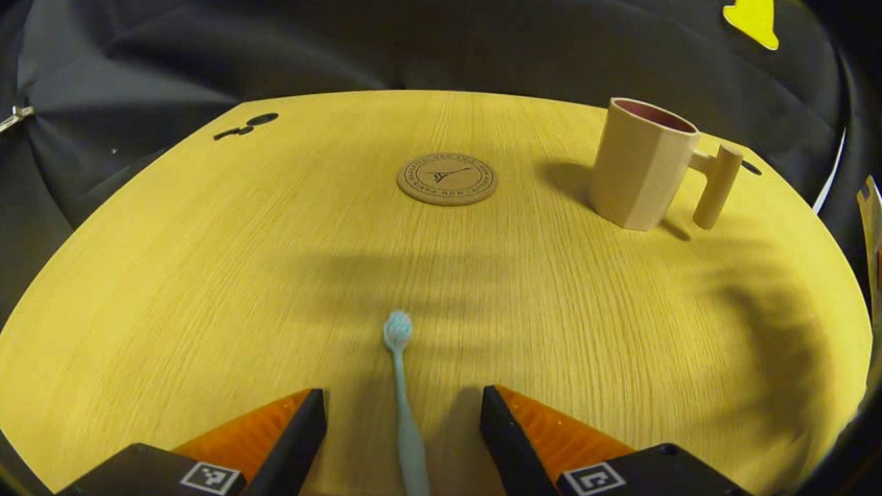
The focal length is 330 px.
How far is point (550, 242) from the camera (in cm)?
23.1
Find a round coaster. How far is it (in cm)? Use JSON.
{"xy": [445, 178], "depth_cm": 29.9}
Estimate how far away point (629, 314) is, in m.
0.177
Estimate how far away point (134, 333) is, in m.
0.182
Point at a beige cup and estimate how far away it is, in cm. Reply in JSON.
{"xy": [650, 139], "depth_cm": 17.3}
